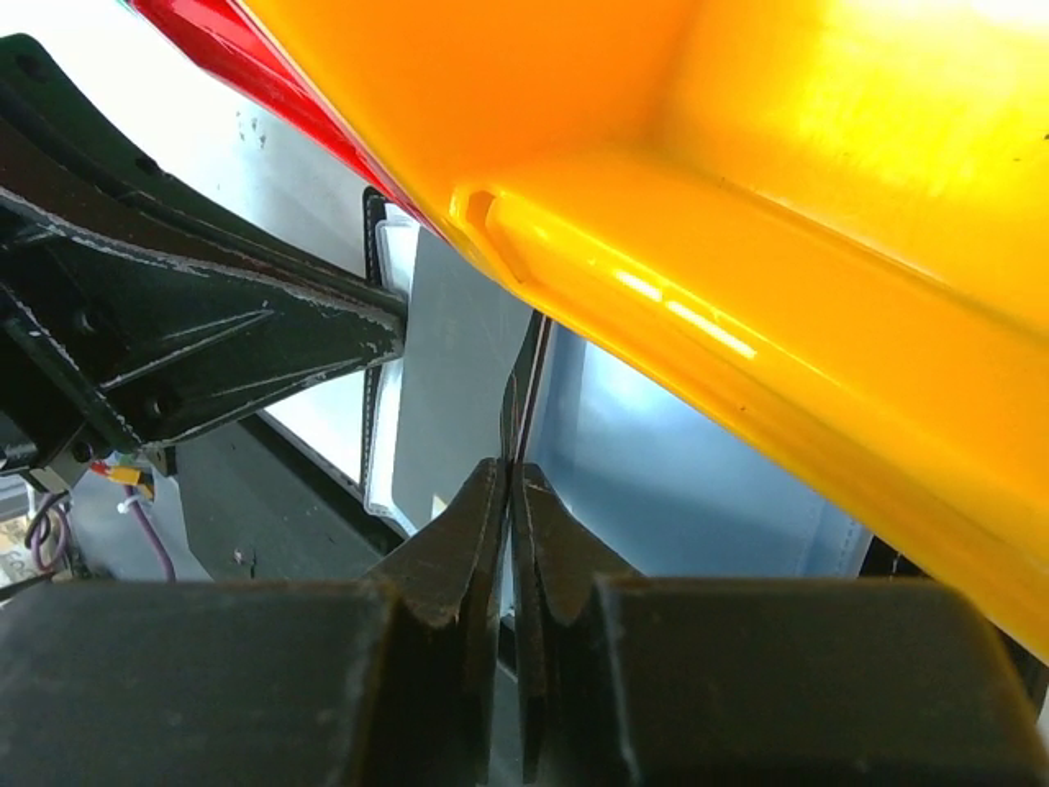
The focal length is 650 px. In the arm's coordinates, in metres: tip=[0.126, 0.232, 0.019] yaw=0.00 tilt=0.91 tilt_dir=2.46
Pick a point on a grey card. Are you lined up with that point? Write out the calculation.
Grey card: pixel (446, 382)
Where the gripper would land if lowered vertically: (541, 457)
Offset right in the image ~ -0.032 m
Offset up in the image ~ 0.012 m
Image right, in the arm's axes = (cos(yaw), sin(yaw)) = (cos(0.00), sin(0.00)) = (1.000, 0.000)
Image up, in the arm's axes = (-sin(yaw), cos(yaw)) = (0.000, 1.000)
Move = offset right * image right + offset up * image up = -0.032 * (1.000, 0.000) + 0.012 * (0.000, 1.000) = (-0.032, 0.012) m
Goal = tip + move = (0.126, 0.232) + (-0.032, 0.012) = (0.094, 0.244) m
Length of the move = sqrt((-0.032)**2 + 0.012**2) = 0.034 m
Lined up (within 0.02 m)? 0.034 >= 0.02, so no
